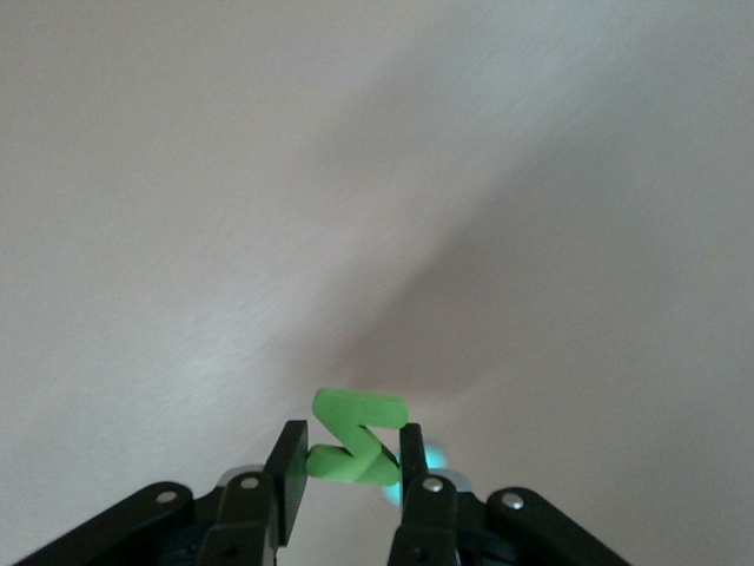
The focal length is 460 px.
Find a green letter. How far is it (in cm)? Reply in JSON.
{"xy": [356, 438], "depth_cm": 15.0}
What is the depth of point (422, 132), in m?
0.18
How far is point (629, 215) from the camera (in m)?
0.19
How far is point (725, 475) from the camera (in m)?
0.20
